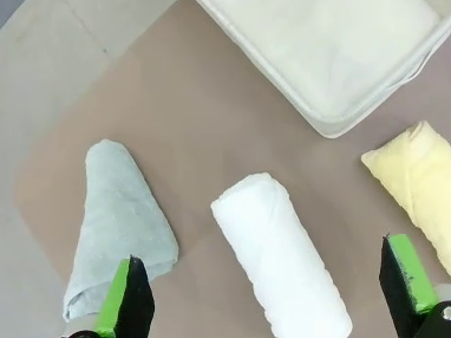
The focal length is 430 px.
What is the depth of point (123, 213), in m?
0.464
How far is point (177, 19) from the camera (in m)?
0.558
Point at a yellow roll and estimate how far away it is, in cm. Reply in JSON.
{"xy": [417, 166], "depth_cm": 40.1}
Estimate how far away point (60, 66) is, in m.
1.627
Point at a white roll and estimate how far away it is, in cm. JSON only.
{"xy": [296, 294], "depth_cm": 42.5}
